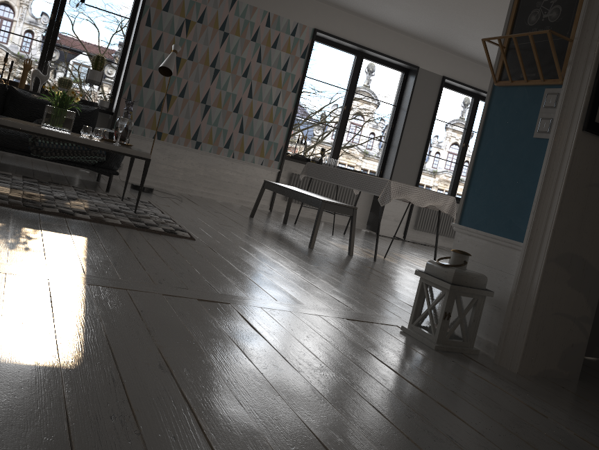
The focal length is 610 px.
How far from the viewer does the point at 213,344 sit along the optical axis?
2.25 metres

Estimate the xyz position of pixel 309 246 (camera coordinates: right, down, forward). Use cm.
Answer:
(9, 19, 565)

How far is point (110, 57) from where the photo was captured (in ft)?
119

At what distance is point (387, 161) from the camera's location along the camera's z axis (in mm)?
9391

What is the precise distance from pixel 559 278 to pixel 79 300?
7.01 feet

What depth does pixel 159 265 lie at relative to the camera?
10.9ft

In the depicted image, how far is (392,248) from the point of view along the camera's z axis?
25.2 feet

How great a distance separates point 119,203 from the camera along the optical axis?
534 centimetres

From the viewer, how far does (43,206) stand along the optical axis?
4139 mm

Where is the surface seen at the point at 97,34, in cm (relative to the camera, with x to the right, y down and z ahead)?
(-1191, -1122, 3568)

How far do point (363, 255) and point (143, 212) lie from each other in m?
2.23

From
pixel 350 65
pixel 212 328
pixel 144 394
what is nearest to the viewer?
pixel 144 394

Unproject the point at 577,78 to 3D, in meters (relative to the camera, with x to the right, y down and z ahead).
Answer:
(1.32, -0.70, 2.85)

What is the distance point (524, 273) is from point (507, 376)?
19.2 inches

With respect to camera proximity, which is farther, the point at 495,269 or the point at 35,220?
the point at 35,220

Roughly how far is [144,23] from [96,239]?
15.3 ft

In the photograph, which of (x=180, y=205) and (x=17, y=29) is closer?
(x=180, y=205)

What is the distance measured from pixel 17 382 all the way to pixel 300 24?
24.4 ft

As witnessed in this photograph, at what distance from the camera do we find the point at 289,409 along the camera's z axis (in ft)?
6.02

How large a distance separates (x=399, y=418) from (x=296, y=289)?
1.68 m

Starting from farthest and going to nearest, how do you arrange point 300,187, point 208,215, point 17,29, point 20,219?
point 17,29 > point 300,187 > point 208,215 > point 20,219

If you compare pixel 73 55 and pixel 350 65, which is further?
pixel 350 65

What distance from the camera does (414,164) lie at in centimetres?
943
